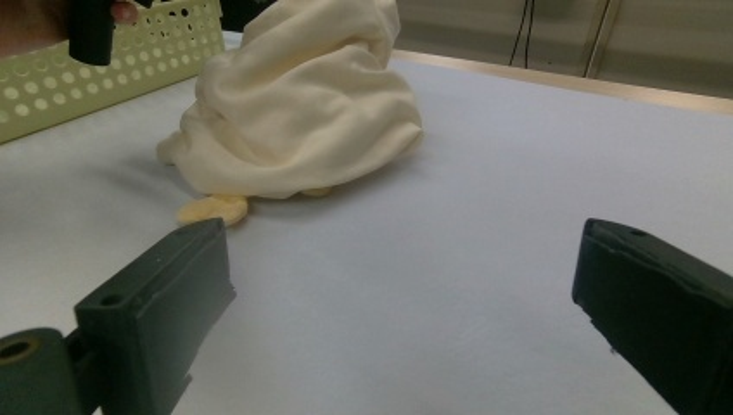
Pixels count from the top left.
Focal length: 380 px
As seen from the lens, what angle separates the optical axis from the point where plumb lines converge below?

51 deg

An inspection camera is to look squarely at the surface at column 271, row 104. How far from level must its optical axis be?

29 deg

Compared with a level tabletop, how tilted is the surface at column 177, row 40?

89 deg

